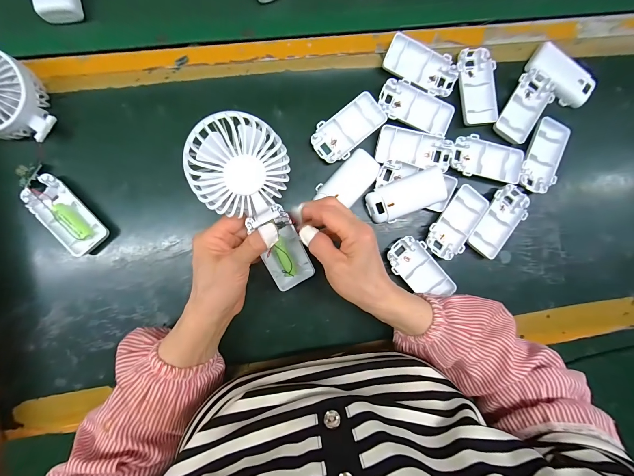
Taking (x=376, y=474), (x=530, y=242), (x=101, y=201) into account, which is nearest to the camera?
(x=376, y=474)

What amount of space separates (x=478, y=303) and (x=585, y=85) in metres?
0.35

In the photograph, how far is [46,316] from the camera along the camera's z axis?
12.87 inches

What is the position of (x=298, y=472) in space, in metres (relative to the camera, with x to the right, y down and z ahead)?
(-0.012, 0.152, 0.182)

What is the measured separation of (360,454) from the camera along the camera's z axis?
7.41 inches

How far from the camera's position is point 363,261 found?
0.24m

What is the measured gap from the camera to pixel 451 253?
13.89 inches

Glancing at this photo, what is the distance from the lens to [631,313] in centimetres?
39.3

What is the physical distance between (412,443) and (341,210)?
7.37 inches

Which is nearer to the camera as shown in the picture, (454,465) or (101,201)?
(454,465)

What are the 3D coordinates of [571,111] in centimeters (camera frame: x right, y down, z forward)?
(35.2, -17.4, 38.7)

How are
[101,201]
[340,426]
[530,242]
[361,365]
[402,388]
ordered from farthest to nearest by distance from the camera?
[530,242] > [101,201] > [361,365] > [402,388] > [340,426]

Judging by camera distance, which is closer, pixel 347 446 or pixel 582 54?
pixel 347 446

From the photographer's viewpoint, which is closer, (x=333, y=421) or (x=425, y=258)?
(x=333, y=421)

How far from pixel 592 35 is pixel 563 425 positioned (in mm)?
495

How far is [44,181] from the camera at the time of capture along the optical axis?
1.027 feet

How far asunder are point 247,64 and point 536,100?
15.02 inches

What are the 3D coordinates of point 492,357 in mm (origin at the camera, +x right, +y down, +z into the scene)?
(169, 115, 270)

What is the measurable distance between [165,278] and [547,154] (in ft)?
1.72

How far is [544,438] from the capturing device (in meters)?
0.23

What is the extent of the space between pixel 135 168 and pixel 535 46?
1.774 ft

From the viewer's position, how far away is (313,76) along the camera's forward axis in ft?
1.15

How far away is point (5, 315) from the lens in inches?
12.84
